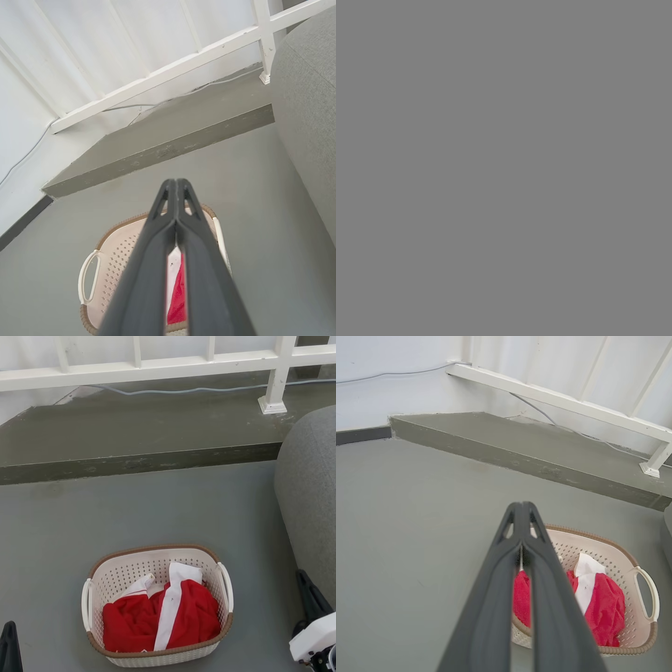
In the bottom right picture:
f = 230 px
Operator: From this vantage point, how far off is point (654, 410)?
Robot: 93.8 cm.
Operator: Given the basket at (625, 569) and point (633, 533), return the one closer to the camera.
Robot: The basket at (625, 569).
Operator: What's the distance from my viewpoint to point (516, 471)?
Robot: 82.7 cm.
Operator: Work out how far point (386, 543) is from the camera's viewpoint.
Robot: 53.3 cm.
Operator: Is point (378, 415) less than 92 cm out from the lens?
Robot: Yes.
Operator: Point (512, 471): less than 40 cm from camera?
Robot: No.
